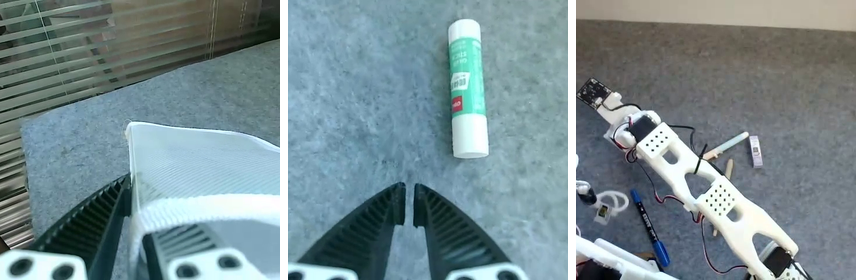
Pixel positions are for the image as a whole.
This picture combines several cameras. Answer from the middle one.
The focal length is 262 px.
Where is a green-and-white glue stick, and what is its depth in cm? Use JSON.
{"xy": [468, 87], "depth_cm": 15.0}
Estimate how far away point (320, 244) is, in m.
0.085
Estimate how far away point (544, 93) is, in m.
0.175
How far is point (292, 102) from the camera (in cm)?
15.6
